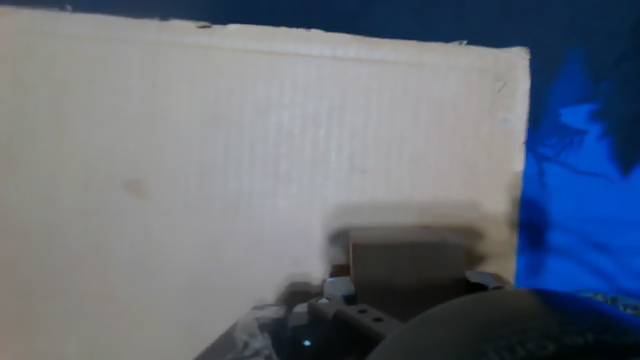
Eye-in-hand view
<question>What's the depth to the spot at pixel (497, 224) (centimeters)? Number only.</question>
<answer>28.5</answer>
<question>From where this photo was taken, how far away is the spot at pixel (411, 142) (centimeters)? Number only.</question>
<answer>28.2</answer>
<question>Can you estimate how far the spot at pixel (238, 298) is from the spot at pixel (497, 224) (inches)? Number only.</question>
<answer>6.7</answer>
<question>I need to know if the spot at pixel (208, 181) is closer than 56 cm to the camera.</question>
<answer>yes</answer>
